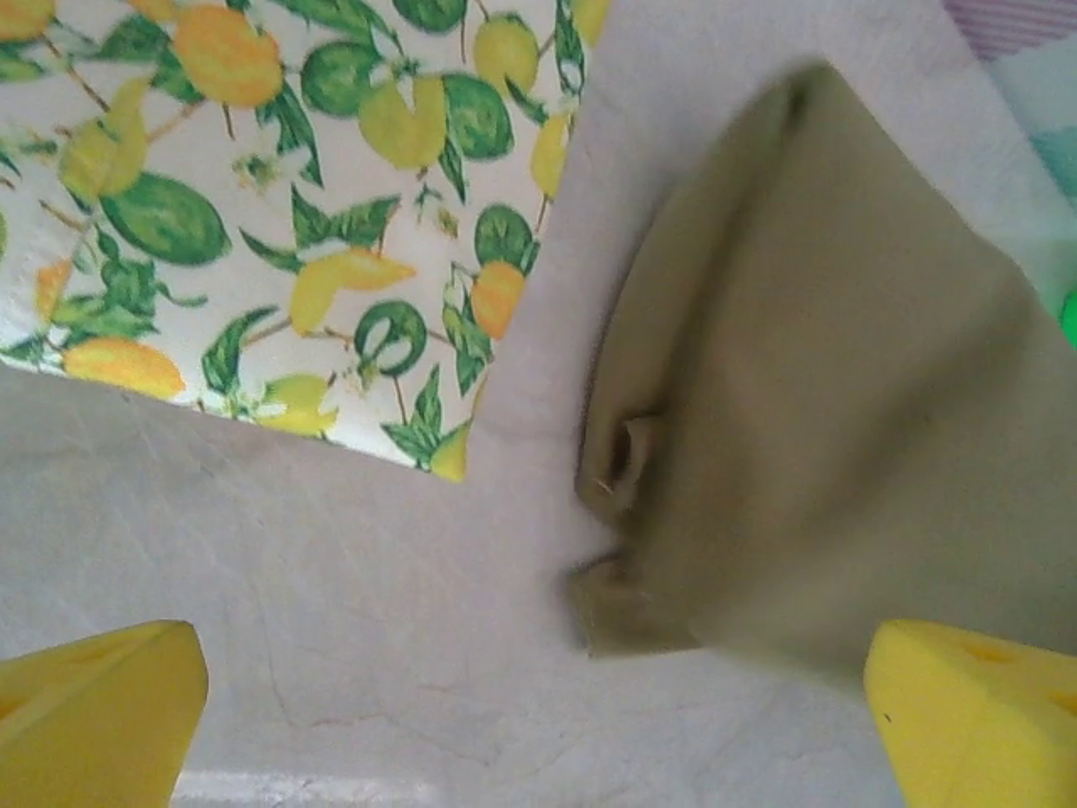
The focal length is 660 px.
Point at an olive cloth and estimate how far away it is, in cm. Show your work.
Location: (832, 433)
Opposite edges: (822, 66), (822, 674)
Apparent span = 674 - 66 = 608 px
Real span ≈ 24.8 cm
Depth = focal length * real span / apparent span = 660 * 24.8 / 608 = 26.9 cm
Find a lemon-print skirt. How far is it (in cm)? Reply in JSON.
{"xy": [275, 206], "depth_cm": 15.0}
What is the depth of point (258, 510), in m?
0.218
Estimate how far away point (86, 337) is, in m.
0.140
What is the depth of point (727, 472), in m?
0.266
